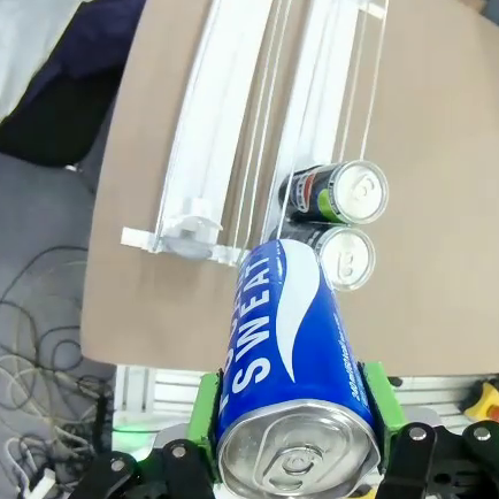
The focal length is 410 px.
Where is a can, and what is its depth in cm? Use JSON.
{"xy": [340, 192], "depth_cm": 33.7}
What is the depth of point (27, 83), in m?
0.69
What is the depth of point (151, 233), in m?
0.42
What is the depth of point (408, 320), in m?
0.56
